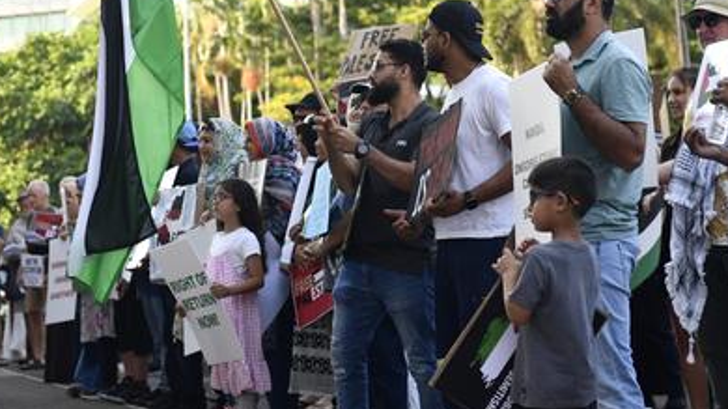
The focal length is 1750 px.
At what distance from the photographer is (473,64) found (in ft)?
24.9

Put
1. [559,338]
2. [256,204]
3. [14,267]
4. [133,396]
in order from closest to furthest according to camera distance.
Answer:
[559,338]
[256,204]
[133,396]
[14,267]

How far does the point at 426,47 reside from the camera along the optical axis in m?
7.65

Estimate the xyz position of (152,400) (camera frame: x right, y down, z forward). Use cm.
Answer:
(-159, 147, 1326)

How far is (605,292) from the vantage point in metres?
6.25

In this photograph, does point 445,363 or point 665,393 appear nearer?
point 445,363

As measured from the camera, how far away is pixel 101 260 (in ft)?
34.6

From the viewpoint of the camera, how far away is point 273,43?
7833 centimetres

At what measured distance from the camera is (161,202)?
12619mm

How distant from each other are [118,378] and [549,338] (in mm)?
9987

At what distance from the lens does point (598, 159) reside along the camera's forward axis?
6.32 metres

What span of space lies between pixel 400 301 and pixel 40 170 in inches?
2846

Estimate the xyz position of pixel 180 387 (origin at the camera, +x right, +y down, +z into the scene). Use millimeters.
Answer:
(-1236, 1231, 11884)

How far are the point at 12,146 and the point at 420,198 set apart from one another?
242ft

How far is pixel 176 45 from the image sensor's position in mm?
10112

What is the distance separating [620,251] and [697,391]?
3.25 metres

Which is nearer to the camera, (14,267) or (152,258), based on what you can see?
(152,258)

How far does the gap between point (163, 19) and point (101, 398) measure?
16.5ft

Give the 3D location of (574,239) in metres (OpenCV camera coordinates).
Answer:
(0.74, 0.13, 6.14)

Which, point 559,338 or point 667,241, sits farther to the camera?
point 667,241

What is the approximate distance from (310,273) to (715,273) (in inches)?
106

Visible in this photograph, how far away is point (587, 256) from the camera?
610 centimetres

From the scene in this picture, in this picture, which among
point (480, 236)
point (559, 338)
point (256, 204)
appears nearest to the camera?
point (559, 338)
